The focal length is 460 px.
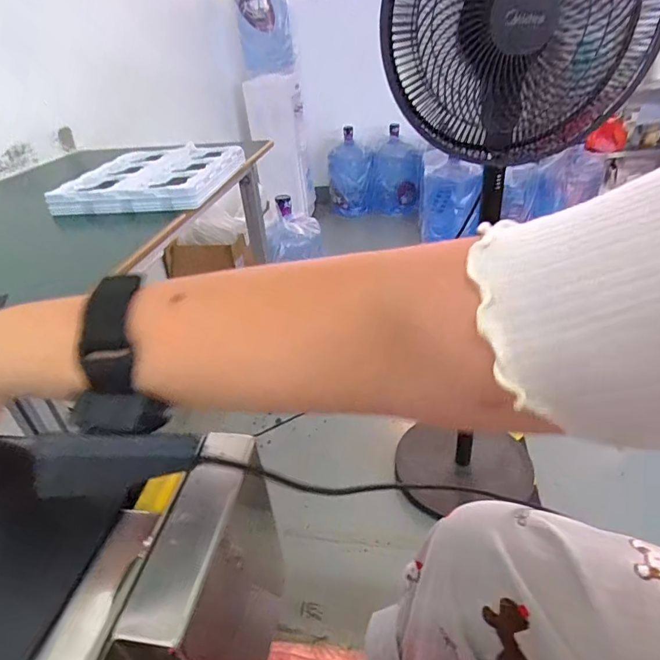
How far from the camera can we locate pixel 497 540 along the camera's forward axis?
431mm

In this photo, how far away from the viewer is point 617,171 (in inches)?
94.21

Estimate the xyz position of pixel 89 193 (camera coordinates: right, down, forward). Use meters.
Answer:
(-0.420, -0.239, 0.798)

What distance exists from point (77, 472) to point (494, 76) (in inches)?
28.47

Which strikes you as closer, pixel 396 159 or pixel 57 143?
pixel 57 143

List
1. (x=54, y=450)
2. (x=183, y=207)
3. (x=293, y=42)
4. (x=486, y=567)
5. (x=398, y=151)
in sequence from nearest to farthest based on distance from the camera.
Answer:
1. (x=54, y=450)
2. (x=486, y=567)
3. (x=183, y=207)
4. (x=293, y=42)
5. (x=398, y=151)

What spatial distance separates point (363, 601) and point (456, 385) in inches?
37.73

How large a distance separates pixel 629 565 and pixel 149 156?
3.419ft

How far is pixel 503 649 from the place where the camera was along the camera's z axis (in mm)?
399

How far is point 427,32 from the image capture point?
627 mm

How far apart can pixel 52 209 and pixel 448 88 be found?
0.692 m

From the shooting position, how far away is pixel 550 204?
210.8cm

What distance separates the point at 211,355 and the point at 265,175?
2357mm

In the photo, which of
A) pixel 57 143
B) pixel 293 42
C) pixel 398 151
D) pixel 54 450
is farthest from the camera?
pixel 398 151

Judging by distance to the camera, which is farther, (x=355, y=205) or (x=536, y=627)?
(x=355, y=205)

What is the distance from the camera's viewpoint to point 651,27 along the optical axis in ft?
1.967

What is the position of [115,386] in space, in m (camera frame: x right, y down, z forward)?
(-0.103, 0.027, 0.219)

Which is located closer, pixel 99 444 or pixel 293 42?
pixel 99 444

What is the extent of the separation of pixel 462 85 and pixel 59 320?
26.06 inches

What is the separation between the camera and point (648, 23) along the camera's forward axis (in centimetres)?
60.0

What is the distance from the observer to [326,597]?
0.973 meters

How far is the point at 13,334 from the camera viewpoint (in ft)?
0.721

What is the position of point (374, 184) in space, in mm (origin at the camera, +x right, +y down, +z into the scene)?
(252, -817, 2571)
